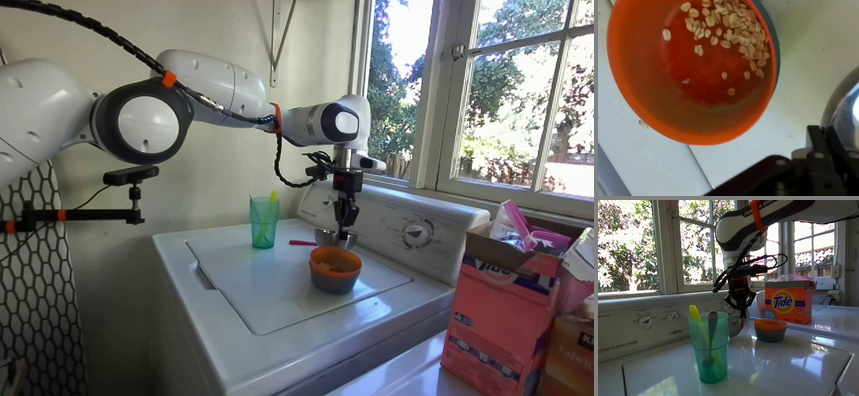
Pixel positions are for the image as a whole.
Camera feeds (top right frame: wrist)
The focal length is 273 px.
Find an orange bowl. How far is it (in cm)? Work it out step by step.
Location: (641, 102)
Edge pixels: (609, 62), (779, 62)
Size in the image = 779 - 609 = 170 px
Physical size ≈ 11.9 cm
Depth = focal length · physical size / size in the image = 273 · 11.9 / 170 = 19.1 cm
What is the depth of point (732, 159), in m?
0.27
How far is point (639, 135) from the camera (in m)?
0.27
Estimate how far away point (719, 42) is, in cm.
21.4
